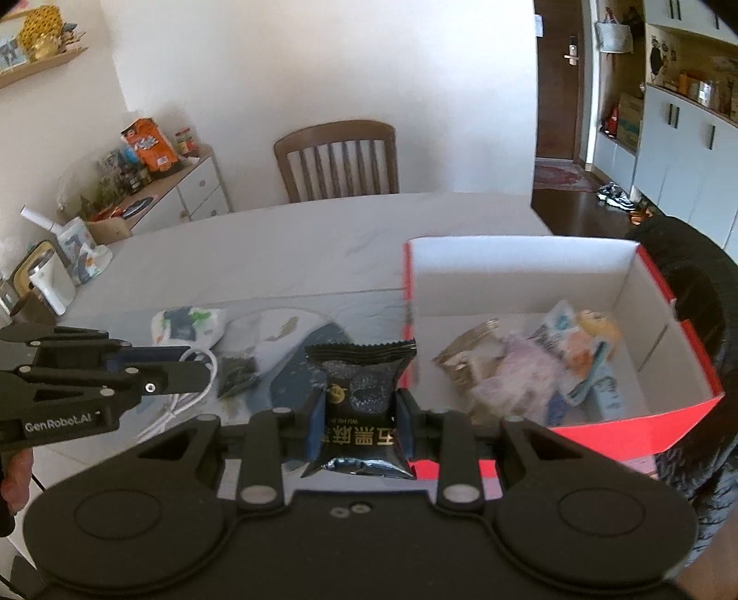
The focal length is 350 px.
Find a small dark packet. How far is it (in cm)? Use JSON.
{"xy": [360, 436], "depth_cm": 12.7}
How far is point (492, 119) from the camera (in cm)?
105.6
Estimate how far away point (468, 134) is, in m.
1.11
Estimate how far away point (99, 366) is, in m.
0.16
